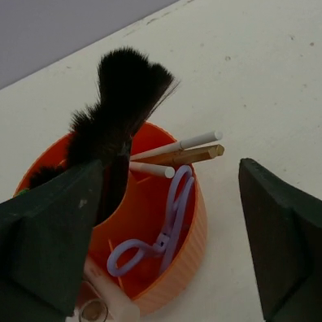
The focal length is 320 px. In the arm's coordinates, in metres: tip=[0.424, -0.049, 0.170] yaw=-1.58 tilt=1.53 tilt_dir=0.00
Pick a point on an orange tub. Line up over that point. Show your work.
Orange tub: at (187, 249)
Spot straight below the gripper: (196, 227)
Gap right in the image ≈ -0.008 m
Gap up in the image ≈ -0.013 m
Image right, in the arm's axes = (cos(yaw), sin(yaw)) = (cos(-1.58), sin(-1.58)) = (-0.009, -1.000)
Image up, in the arm's axes = (-sin(yaw), cos(yaw)) = (1.000, -0.009)
Move = gap right × image right + gap up × image up = -0.008 × (-0.009, -1.000) + (-0.013) × (1.000, -0.009) = (-0.013, 0.008) m
Goal = tip + move = (0.424, -0.049) + (-0.013, 0.008) = (0.411, -0.041) m
Length of the move = √((-0.013)² + 0.008²) = 0.015 m
Lined up already (within 0.02 m)? 0.015 < 0.02, so yes
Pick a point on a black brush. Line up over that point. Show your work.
Black brush: at (126, 94)
Spot straight below the gripper: (196, 227)
Gap right in the image ≈ -0.015 m
Gap up in the image ≈ 0.027 m
Image right, in the arm's axes = (cos(yaw), sin(yaw)) = (cos(-1.58), sin(-1.58)) = (-0.009, -1.000)
Image up, in the arm's axes = (-sin(yaw), cos(yaw)) = (1.000, -0.009)
Move = gap right × image right + gap up × image up = -0.015 × (-0.009, -1.000) + 0.027 × (1.000, -0.009) = (0.027, 0.015) m
Goal = tip + move = (0.424, -0.049) + (0.027, 0.015) = (0.451, -0.034) m
Length of the move = √(0.027² + 0.015²) = 0.031 m
Lined up already (within 0.02 m)? 0.031 ≥ 0.02, so no
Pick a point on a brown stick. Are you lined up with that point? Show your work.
Brown stick: at (187, 155)
Spot straight below the gripper: (196, 227)
Gap right in the image ≈ -0.001 m
Gap up in the image ≈ 0.039 m
Image right, in the arm's axes = (cos(yaw), sin(yaw)) = (cos(-1.58), sin(-1.58)) = (-0.009, -1.000)
Image up, in the arm's axes = (-sin(yaw), cos(yaw)) = (1.000, -0.009)
Move = gap right × image right + gap up × image up = -0.001 × (-0.009, -1.000) + 0.039 × (1.000, -0.009) = (0.039, 0.001) m
Goal = tip + move = (0.424, -0.049) + (0.039, 0.001) = (0.463, -0.048) m
Length of the move = √(0.039² + 0.001²) = 0.039 m
Lined up (within 0.02 m)? 0.039 ≥ 0.02, so no
